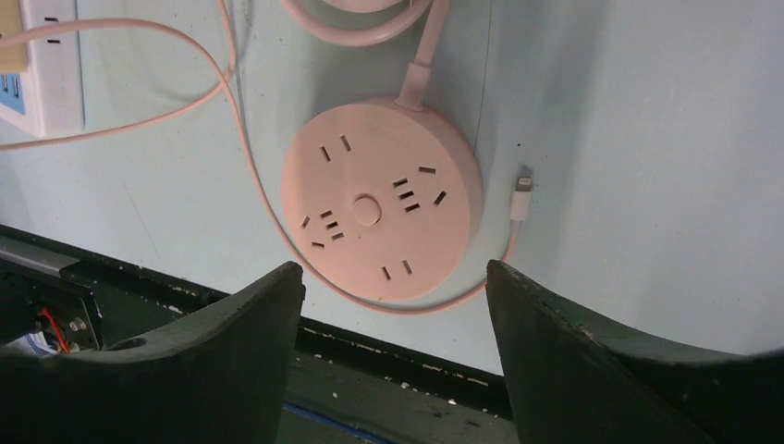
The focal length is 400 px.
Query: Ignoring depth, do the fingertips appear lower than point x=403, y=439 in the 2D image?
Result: No.
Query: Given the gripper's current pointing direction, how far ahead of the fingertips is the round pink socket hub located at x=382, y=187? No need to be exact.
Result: Around 0.05 m forward.
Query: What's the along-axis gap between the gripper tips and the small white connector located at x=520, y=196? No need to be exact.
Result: Approx. 0.05 m.
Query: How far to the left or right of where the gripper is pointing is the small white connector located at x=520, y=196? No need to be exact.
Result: Should be 0.06 m right.
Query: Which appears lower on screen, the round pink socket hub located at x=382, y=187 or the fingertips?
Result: The fingertips are lower in the picture.
